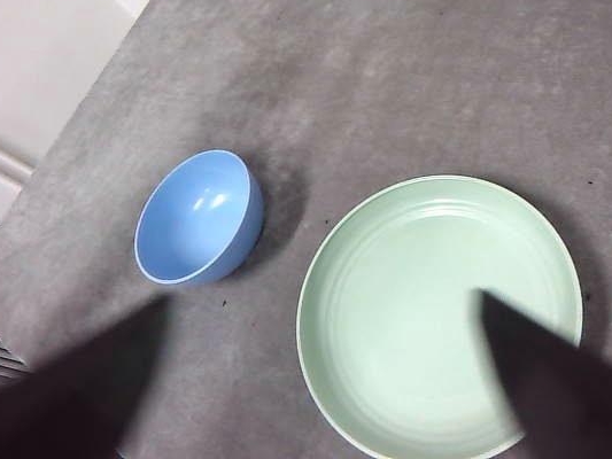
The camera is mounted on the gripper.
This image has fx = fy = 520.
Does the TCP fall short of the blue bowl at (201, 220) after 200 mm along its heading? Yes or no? Yes.
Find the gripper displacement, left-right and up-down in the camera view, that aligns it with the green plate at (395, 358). Move the gripper 50 mm to the right and 175 mm down.
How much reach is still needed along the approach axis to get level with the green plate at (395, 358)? 190 mm along the approach axis.
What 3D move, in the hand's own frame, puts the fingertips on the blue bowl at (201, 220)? In gripper coordinates, the offset from the fingertips to the blue bowl at (201, 220) is 124 mm to the left, 154 mm down and 370 mm forward.
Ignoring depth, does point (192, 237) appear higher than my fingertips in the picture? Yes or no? Yes.
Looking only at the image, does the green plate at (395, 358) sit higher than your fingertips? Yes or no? No.
